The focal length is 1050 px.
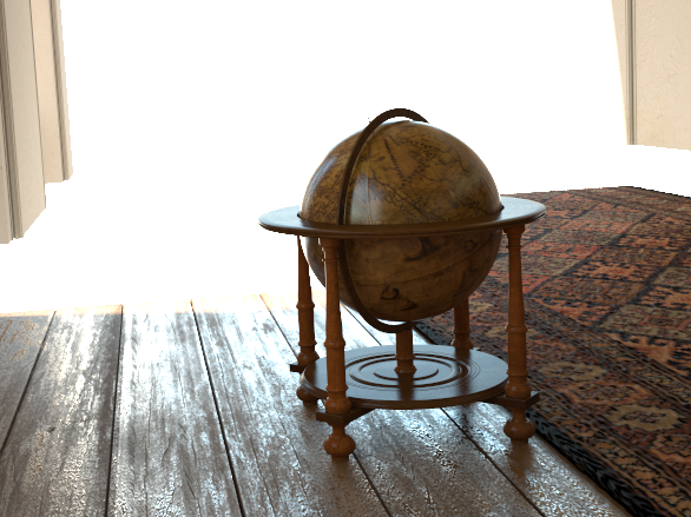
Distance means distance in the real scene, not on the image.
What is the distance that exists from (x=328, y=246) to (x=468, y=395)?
88 centimetres

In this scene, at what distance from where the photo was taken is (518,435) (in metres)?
4.54

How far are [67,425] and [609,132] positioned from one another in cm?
1876

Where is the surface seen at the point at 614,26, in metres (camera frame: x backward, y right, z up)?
(-21.44, 5.42, 4.70)

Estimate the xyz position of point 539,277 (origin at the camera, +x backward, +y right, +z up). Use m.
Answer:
(-8.05, 1.45, -0.14)

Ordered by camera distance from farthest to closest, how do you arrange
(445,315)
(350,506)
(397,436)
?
(445,315)
(397,436)
(350,506)

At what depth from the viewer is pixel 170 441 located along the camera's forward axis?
4.72m

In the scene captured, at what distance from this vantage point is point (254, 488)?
4.16 meters

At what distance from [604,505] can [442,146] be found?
5.13ft

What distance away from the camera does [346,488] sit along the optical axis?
13.6 feet

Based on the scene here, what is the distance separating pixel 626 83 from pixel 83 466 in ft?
60.8

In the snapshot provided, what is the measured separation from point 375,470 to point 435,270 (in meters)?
0.85

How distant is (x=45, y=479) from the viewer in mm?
4292

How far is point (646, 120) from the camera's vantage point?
815 inches

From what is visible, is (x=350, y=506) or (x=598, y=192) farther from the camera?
(x=598, y=192)

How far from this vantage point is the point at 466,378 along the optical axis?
4711 mm

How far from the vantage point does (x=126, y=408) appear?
5227 millimetres

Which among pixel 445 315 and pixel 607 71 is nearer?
pixel 445 315

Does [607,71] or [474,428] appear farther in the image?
[607,71]

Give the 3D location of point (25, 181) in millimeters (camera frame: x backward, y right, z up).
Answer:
(-12345, -3867, 921)

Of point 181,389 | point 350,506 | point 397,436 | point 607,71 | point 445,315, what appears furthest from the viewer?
point 607,71

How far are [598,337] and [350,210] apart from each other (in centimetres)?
242

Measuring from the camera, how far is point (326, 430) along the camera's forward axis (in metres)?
4.81
